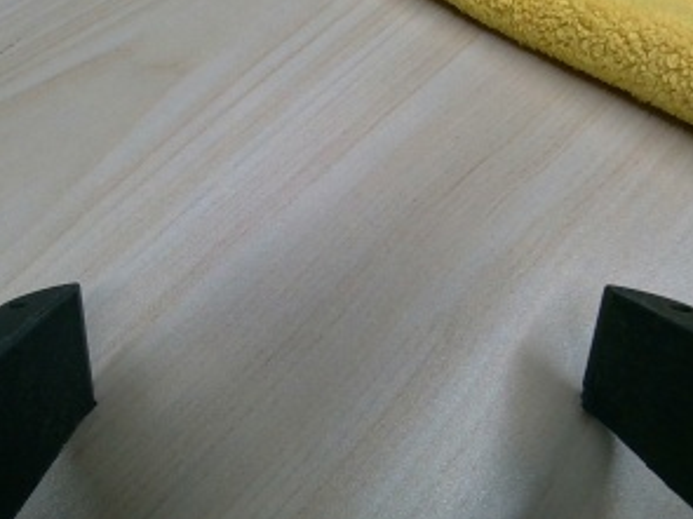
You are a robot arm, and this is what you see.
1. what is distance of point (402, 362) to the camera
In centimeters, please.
10.0 cm
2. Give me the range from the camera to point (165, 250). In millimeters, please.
107 mm
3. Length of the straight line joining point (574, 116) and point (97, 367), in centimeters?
12.7 cm
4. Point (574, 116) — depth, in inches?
5.3 in
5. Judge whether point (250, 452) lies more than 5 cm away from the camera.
Yes
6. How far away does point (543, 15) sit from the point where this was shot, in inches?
5.4 in
